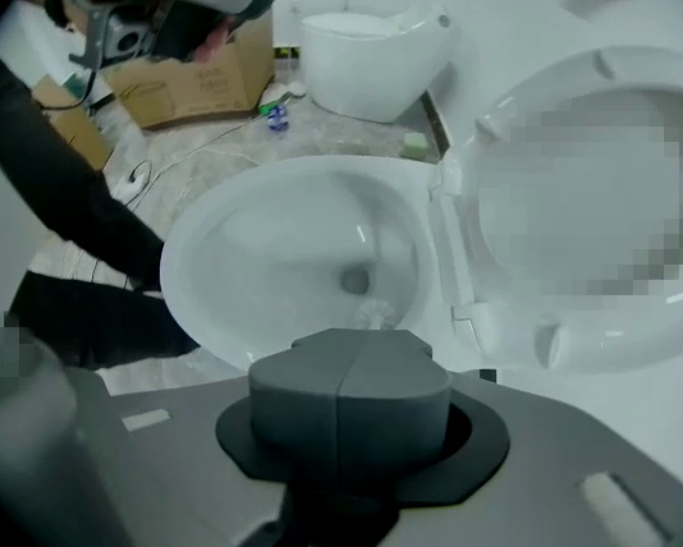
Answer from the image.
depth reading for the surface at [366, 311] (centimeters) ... 43.9
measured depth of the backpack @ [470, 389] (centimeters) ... not in this picture
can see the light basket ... false
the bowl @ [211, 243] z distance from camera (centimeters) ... 29.2
